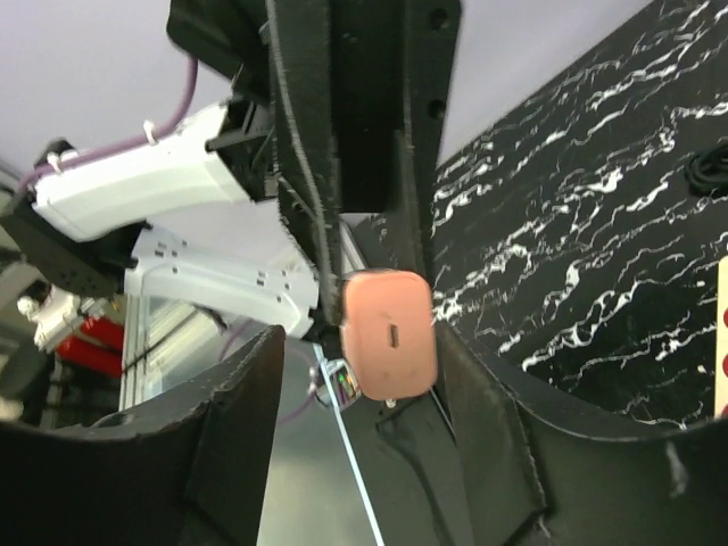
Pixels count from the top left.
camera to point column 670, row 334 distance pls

43.3 centimetres.

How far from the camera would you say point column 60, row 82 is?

56.6 centimetres.

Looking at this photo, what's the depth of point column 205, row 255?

46.5 centimetres.

